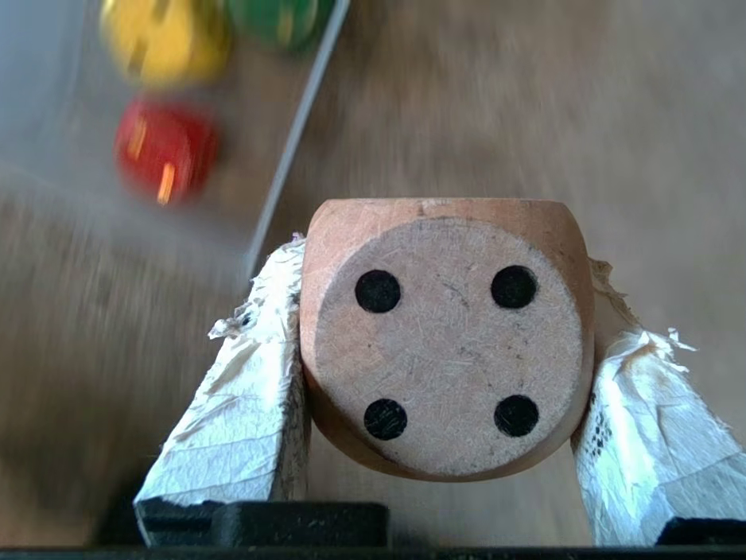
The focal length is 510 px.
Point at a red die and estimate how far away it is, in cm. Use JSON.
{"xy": [167, 138], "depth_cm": 32.1}
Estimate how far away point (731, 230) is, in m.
0.367
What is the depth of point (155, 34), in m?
0.286
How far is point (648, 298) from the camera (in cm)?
39.7
